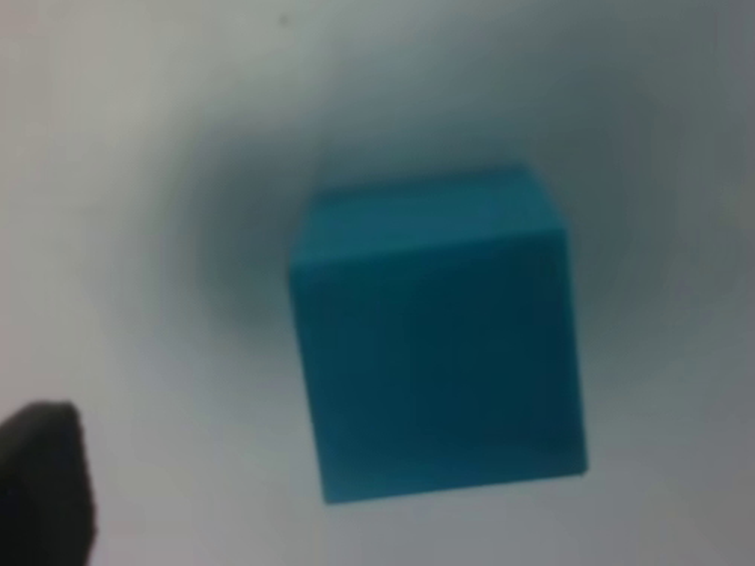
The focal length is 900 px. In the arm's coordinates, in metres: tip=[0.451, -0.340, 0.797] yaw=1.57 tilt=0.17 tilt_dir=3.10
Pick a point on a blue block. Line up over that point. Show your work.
Blue block: pixel (433, 301)
Where the gripper would land: (424, 417)
Gap right in the image: about 0.001 m
Gap up in the image: about 0.017 m
Image right, in the arm's axes = (cos(yaw), sin(yaw)) = (cos(1.57), sin(1.57)) = (0.001, 1.000)
Image up, in the arm's axes = (-sin(yaw), cos(yaw)) = (-1.000, 0.001)
Move = gap right * image right + gap up * image up = 0.001 * (0.001, 1.000) + 0.017 * (-1.000, 0.001) = (-0.017, 0.001) m
New position = tip + move = (0.451, -0.340) + (-0.017, 0.001) = (0.434, -0.339) m
Distance to move = sqrt((-0.017)^2 + 0.001^2) = 0.017 m
Lined up before moving (within 0.02 m)? 0.017 < 0.02, so yes
